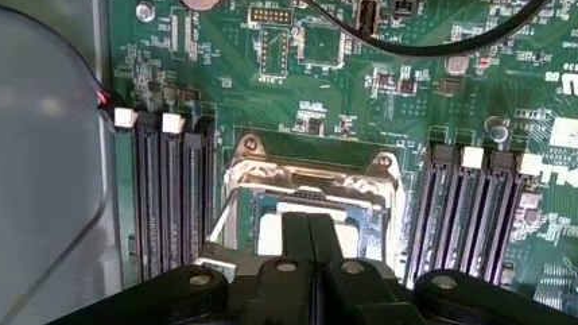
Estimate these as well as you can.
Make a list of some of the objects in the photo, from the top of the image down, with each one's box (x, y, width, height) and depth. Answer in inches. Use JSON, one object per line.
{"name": "black memory slot", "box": [133, 113, 29, 166], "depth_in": 8.6}
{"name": "black memory slot", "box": [182, 117, 32, 146], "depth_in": 9.2}
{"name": "black memory slot", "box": [159, 132, 28, 139], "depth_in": 9.5}
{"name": "black memory slot", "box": [404, 144, 50, 141], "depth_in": 8.3}
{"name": "black memory slot", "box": [485, 174, 36, 111], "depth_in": 8.4}

